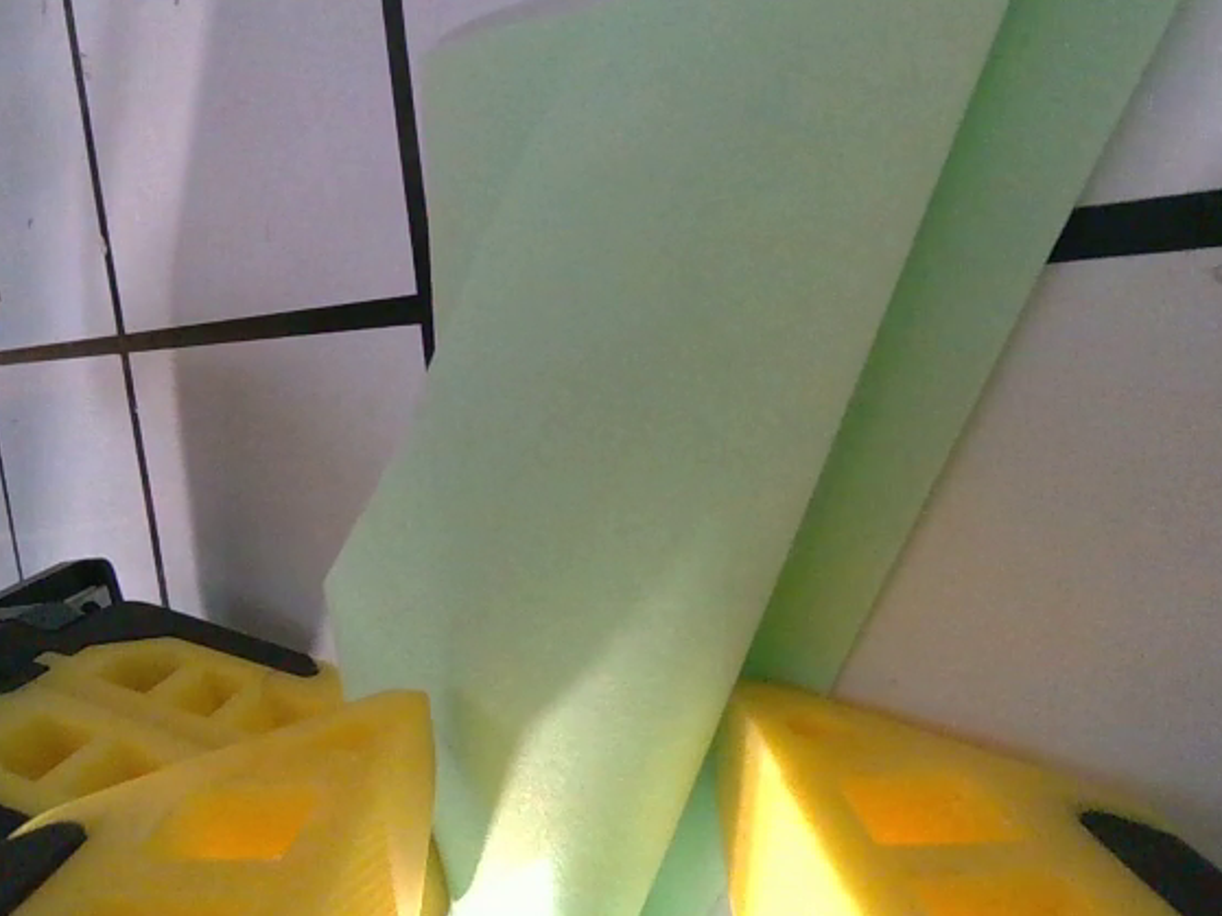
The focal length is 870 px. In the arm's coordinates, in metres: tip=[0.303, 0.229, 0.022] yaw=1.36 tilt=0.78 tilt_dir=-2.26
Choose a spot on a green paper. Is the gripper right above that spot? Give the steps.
Green paper: at (560, 562)
Spot straight below the gripper: (571, 732)
Gap right in the picture ≈ -0.001 m
Gap up in the picture ≈ 0.018 m
Picture right, in the arm's axes = (cos(yaw), sin(yaw)) = (cos(1.36), sin(1.36)) = (0.209, 0.978)
Picture up, in the arm's axes = (-sin(yaw), cos(yaw)) = (-0.978, 0.209)
Move = gap right × picture right + gap up × picture up = -0.001 × (0.209, 0.978) + 0.018 × (-0.978, 0.209) = (-0.018, 0.003) m
Goal = tip + move = (0.303, 0.229) + (-0.018, 0.003) = (0.285, 0.232) m
Length of the move = √((-0.018)² + 0.003²) = 0.018 m
Lined up (within 0.02 m)? 0.018 < 0.02, so yes
